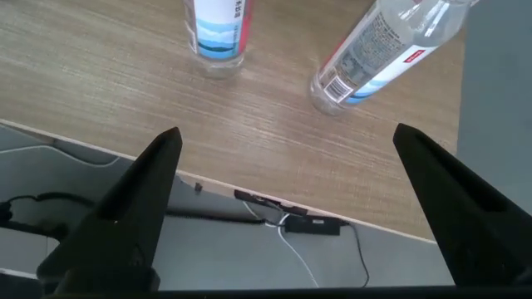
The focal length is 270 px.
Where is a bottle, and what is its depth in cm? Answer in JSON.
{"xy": [217, 17], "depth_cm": 20.0}
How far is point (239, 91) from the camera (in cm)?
31.1
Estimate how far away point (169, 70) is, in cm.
29.9
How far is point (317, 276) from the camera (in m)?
0.99
